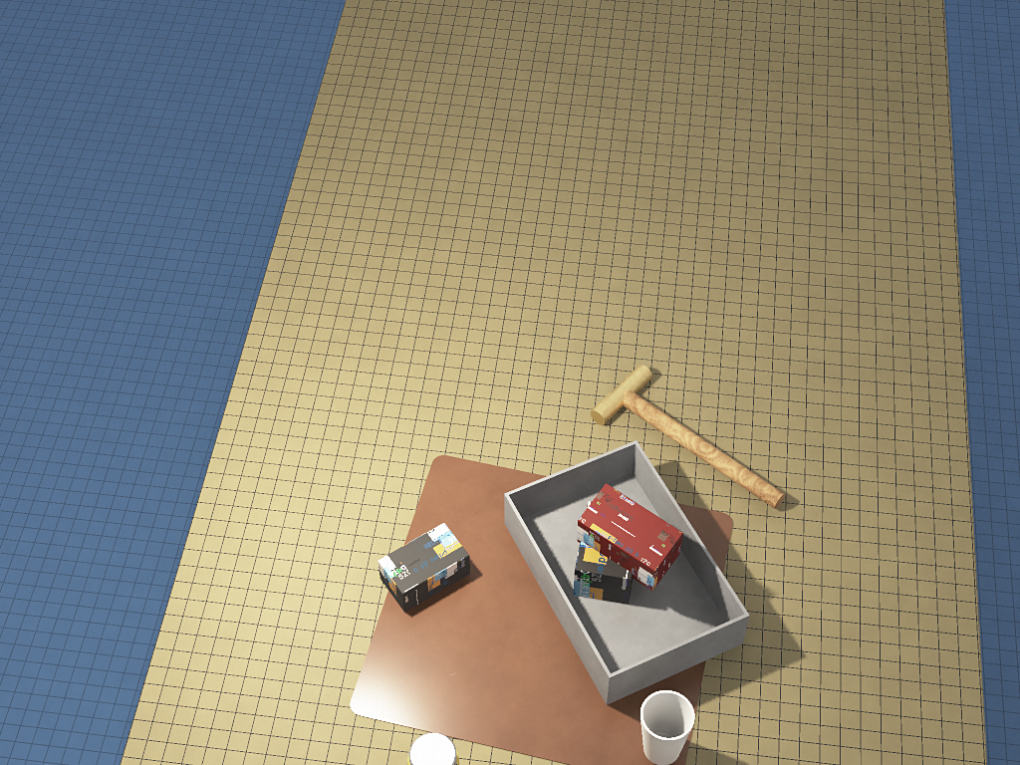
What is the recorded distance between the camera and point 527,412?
2.291 m

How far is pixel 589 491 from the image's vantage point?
2203 mm

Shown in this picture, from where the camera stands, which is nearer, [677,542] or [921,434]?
[677,542]

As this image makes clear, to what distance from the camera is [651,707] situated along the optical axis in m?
1.933

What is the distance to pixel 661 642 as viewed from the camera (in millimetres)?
2060

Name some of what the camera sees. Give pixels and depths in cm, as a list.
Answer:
- box [424,567]: 207.8 cm
- cup [665,723]: 196.8 cm

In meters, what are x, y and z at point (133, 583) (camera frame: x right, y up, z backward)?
(-0.687, -0.367, -2.904)

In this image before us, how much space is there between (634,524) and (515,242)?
63.8 cm

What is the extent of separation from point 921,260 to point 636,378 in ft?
1.710

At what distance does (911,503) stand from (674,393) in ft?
1.209

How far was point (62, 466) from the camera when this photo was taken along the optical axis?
306.1 cm

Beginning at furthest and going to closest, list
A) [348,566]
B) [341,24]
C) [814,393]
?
[341,24]
[814,393]
[348,566]

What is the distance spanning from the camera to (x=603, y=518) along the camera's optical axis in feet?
6.637

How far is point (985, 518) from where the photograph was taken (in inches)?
117.34

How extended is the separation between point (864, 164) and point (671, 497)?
0.789 m

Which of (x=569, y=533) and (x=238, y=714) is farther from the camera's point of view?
(x=569, y=533)

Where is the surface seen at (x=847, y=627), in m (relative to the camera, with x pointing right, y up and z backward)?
(0.441, -0.320, -2.078)

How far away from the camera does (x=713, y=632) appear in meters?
1.990
